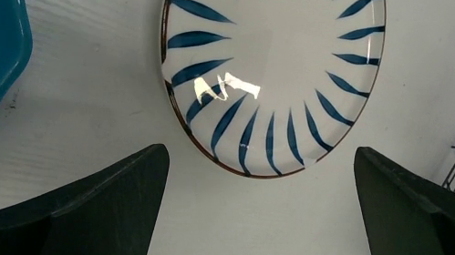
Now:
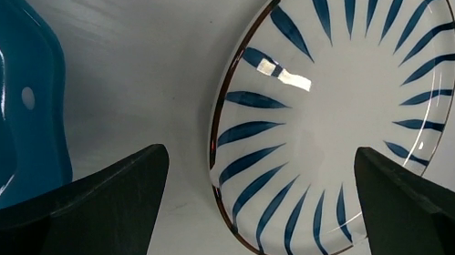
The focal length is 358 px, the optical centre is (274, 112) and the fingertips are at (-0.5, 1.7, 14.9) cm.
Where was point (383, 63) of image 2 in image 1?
out of view
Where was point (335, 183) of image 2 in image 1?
[283, 107]
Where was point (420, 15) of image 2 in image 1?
out of view
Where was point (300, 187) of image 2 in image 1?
[249, 107]
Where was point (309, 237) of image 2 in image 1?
[262, 155]
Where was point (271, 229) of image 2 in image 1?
[225, 143]
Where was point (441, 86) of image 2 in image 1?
[374, 24]
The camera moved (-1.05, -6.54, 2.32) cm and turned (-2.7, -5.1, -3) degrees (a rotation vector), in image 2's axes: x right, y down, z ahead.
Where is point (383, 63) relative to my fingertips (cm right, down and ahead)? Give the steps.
Same point in image 1: out of view, so can't triangulate
Estimated depth ≈ 23.4 cm
Right of the camera = (x − centre x) × depth / focal length = (383 − 274) × 23.4 / 358 = 7.1 cm
Down from the camera = (y − centre y) × depth / focal length = (63 − 112) × 23.4 / 358 = -3.2 cm
Offset = (right, down, depth) − fingertips = (7.1, -3.2, 23.4) − (-0.5, 1.7, 14.9) = (7.6, -4.9, 8.5) cm
If I closed now, would that point be between the fingertips? no
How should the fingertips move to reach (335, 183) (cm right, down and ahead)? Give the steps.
Same point in image 1: (283, 107)
Lens distortion: small
Corrected for the turn = (283, 107) rotated by (2.7, 5.1, 3) degrees = (316, 91)
Parallax in y = 91 − 183 = -92 px
Pixels from centre = 91 − 112 = -21 px
Depth = (focal length × move down − pixels from centre × move ahead) / parallax = (358 × (-6.54) − (-21) × 2.32) / (-92) = (-2341.32 − (-48.72)) / (-92) = -2292.6 / (-92) = 24.9 cm
Right of the camera = (x − centre x) × depth / focal length = (335 − 274) × 24.9 / 358 = 4.2 cm
Down from the camera = (y − centre y) × depth / focal length = (183 − 112) × 24.9 / 358 = 4.9 cm
Offset = (right, down, depth) − fingertips = (4.2, 4.9, 24.9) − (-0.5, 1.7, 14.9) = (4.7, 3.2, 10.0) cm
If I closed now, would that point be between the fingertips? no
